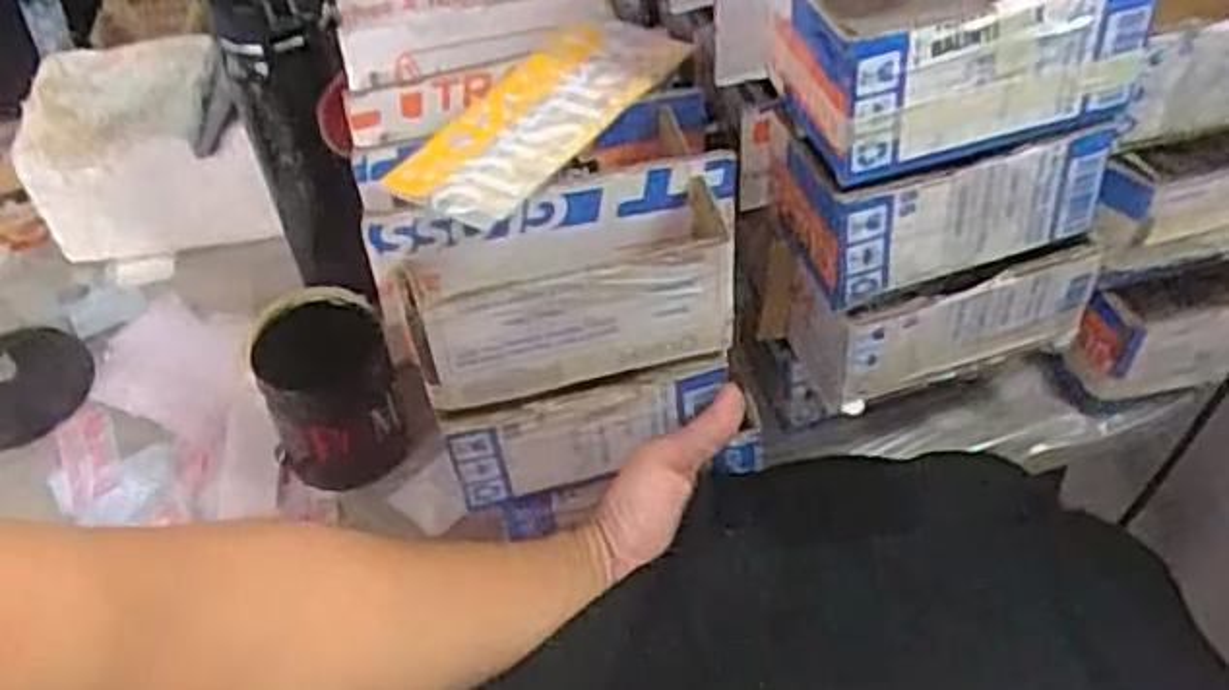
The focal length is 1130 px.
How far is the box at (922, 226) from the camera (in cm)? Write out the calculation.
Endpoints: (770, 204), (1097, 204)
True size ≈ 17.6 cm
Size in the image = 1097 - 770 = 327 px
Depth = focal length * true size / size in the image = 1130 * 17.6 / 327 = 60.8 cm
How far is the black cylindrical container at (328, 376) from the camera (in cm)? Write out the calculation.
Endpoints: (300, 291), (356, 488)
True size ≈ 13.4 cm
Size in the image = sqrt((356 - 300)^2 + (488 - 291)^2) = 205 px
Depth = focal length * true size / size in the image = 1130 * 13.4 / 205 = 73.9 cm
